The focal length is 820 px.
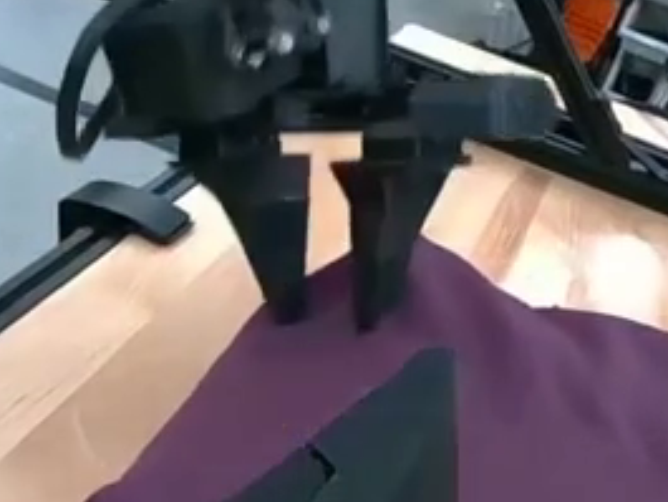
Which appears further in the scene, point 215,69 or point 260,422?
point 260,422

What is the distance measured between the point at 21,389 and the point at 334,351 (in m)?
0.121

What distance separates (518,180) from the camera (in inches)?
21.64

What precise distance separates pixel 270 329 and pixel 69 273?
10.0 centimetres

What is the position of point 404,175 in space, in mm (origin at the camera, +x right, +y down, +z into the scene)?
(27, -28, 300)

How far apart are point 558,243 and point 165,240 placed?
232 mm

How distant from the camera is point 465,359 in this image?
0.388m

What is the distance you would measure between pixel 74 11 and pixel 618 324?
2376mm

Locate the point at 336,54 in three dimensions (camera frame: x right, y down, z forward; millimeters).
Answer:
(2, -67, 281)

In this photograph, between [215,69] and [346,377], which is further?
[346,377]

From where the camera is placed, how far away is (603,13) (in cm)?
221.9

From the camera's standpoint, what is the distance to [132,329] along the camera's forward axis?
14.82 inches

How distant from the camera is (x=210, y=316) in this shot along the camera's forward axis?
392mm

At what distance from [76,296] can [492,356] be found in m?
0.190

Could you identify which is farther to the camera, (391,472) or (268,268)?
(268,268)

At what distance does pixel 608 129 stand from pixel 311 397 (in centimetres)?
32.8

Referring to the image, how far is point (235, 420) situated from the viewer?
1.072ft

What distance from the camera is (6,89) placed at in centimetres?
209.1

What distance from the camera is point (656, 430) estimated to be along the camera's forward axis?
37.6 centimetres

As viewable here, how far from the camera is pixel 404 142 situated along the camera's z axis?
0.285 meters

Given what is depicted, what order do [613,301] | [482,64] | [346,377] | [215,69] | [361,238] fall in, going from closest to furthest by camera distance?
[215,69]
[361,238]
[346,377]
[613,301]
[482,64]

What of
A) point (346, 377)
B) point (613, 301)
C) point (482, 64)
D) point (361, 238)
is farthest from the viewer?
point (482, 64)

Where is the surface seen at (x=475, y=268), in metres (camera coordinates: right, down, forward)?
(0.078, 0.010, 0.443)
